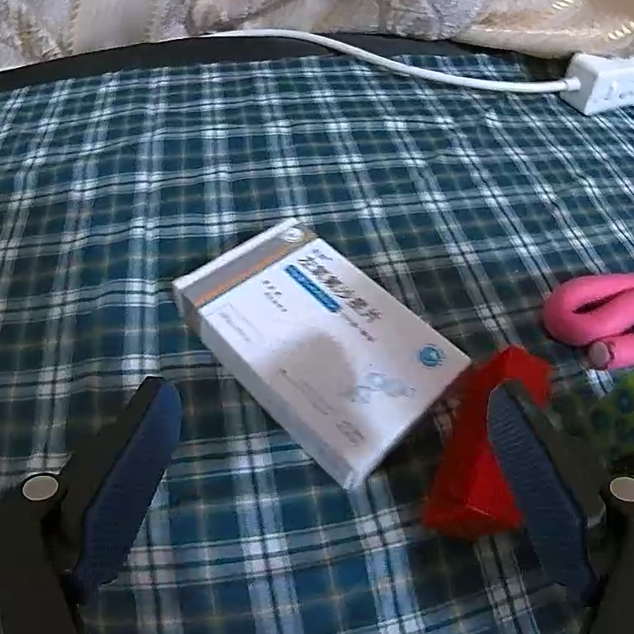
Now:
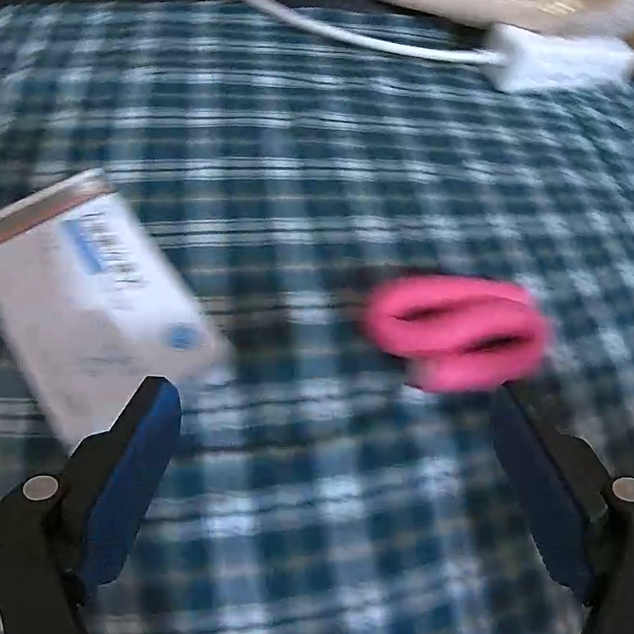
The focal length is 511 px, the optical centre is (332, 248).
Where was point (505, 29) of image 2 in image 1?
[581, 57]
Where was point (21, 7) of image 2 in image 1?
[124, 72]
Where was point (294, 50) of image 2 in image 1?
[404, 96]
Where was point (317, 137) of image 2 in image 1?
[452, 172]
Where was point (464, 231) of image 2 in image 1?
[592, 238]
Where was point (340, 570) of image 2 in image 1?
hidden
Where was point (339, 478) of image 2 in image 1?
hidden
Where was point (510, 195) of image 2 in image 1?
[617, 204]
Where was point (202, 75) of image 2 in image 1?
[332, 125]
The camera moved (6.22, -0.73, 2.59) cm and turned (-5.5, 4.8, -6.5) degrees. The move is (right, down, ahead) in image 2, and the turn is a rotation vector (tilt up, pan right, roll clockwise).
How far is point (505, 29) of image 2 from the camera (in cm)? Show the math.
Match in image 1: (581, 57)
Lens distortion: too large to triangulate
Depth ≈ 33.3 cm
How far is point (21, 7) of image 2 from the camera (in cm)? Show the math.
Match in image 1: (124, 72)
Lens distortion: too large to triangulate
Depth ≈ 29.6 cm
